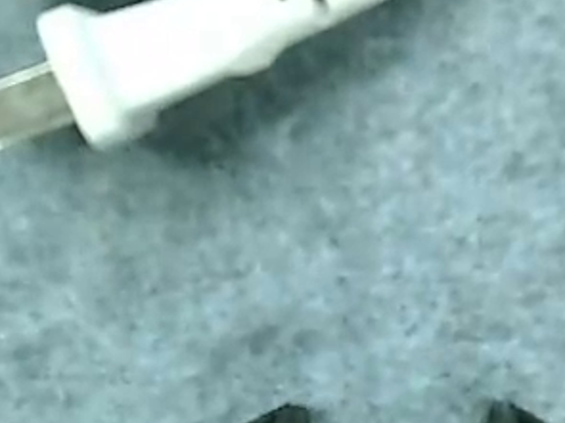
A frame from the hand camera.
Need depth of the spot at pixel <94, 316> from the camera.
A) 0.239 meters
B) 0.030 meters
C) 0.060 meters
D) 0.120 meters
-> D
Give me the direct distance from the spot at pixel <305, 222> to the spot at pixel <48, 203>.
A) 0.104 meters
B) 0.059 meters
C) 0.019 meters
D) 0.033 meters
-> D
I'd like the distance from the camera to the spot at pixel <554, 79>.
A) 0.049 meters
B) 0.105 meters
C) 0.023 meters
-> B
I want to know how far the spot at pixel <98, 6> is from the camera.
A) 0.180 meters
B) 0.110 meters
C) 0.293 meters
-> B
distance camera the spot at pixel <552, 134>
A) 0.107 meters
B) 0.025 meters
C) 0.052 meters
D) 0.012 meters
-> A
I'm checking: the spot at pixel <305, 222> further than 0.2 meters from the camera?
A) Yes
B) No
-> B
What's the distance between the spot at pixel <98, 6> and the spot at pixel <516, 87>?
A) 0.021 meters
B) 0.052 meters
C) 0.033 meters
-> B
Check: the spot at pixel <516, 87> nearer than 0.05 meters to camera?
A) Yes
B) No
-> B
